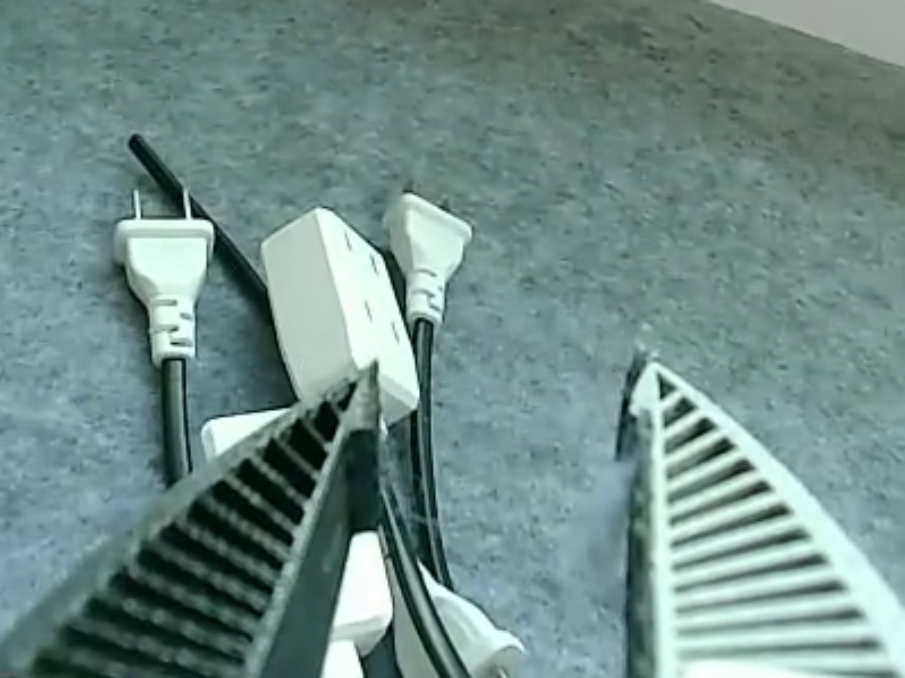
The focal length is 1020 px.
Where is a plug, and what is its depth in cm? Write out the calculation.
Pixel: (162, 255)
Edges: (125, 274), (201, 287)
Apparent size = √((201 - 125)² + (287 - 274)²) = 77 px
Real size ≈ 1.7 cm
Distance from the camera = focal length × real size / apparent size = 1020 × 1.7 / 77 = 22.5 cm
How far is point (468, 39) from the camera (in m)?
0.366
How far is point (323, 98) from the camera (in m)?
0.318
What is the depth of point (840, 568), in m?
0.100
